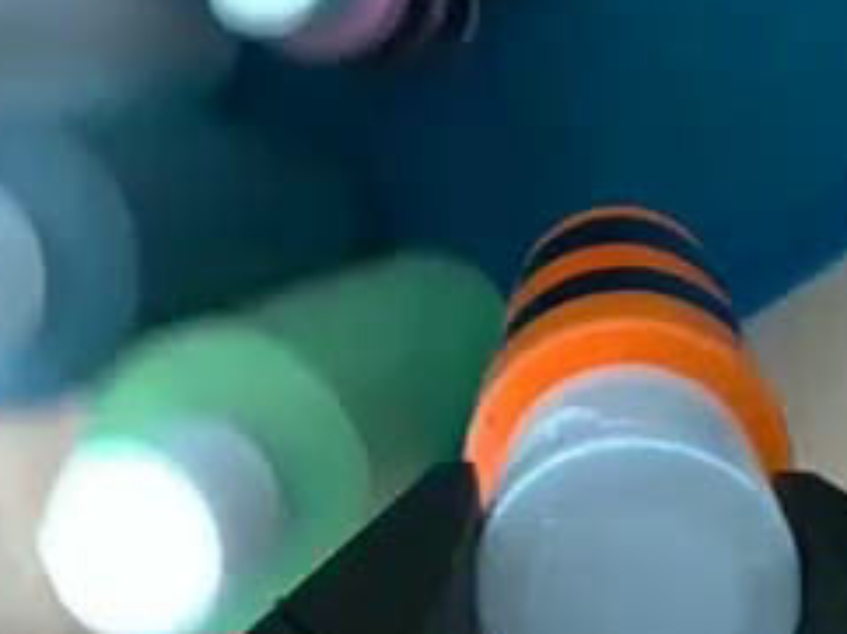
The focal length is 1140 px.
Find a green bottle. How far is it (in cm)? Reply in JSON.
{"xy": [285, 408], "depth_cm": 17.1}
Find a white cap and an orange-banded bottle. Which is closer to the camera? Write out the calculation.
White cap: at (169, 513), depth ≈ 14.8 cm
Orange-banded bottle: at (628, 432), depth ≈ 9.0 cm
Compare the depths: 9.0 < 14.8
Closer: orange-banded bottle
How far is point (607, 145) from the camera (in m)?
0.29
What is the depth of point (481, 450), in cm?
11.2
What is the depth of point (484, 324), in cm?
27.6
